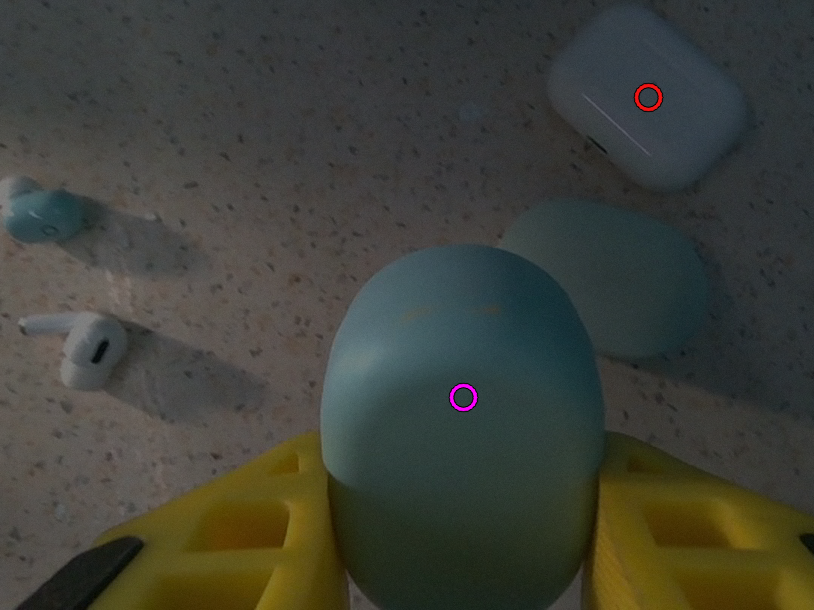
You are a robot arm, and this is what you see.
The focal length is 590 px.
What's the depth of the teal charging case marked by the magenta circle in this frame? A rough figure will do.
7 cm

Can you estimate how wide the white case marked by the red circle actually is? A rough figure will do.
6 cm

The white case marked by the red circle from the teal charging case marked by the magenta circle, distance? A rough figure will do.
14 cm

